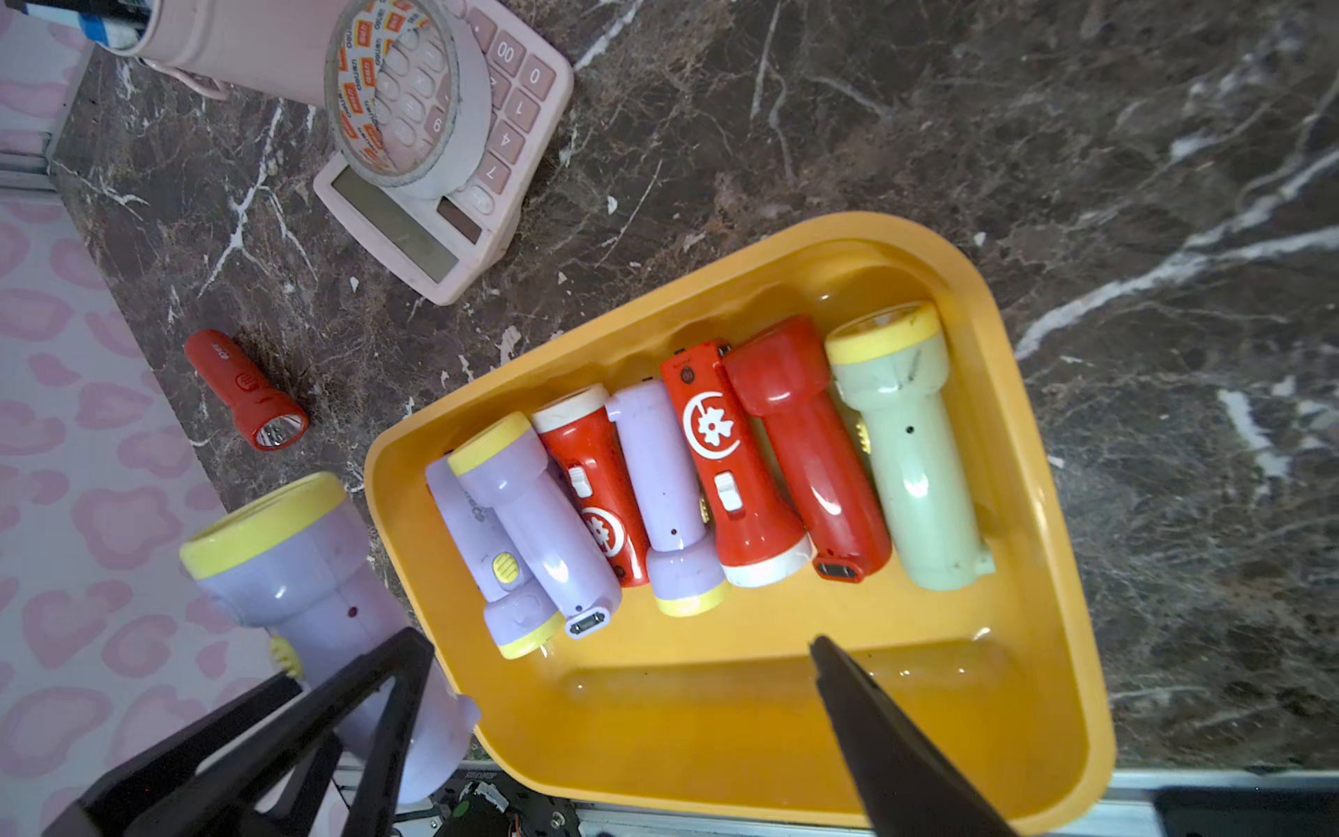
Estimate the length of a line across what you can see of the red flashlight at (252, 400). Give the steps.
True size: about 13.7 cm
Edges: (192, 335), (292, 443)
Apparent size = sqrt((292 - 192)^2 + (443 - 335)^2) = 147 px
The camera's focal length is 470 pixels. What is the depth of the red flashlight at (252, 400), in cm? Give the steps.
Depth = focal length * true size / apparent size = 470 * 13.7 / 147 = 43.8 cm
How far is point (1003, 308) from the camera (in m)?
0.220
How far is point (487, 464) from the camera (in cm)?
25.2
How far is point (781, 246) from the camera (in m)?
0.185
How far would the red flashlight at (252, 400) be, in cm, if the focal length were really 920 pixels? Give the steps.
Depth = focal length * true size / apparent size = 920 * 13.7 / 147 = 85.7 cm
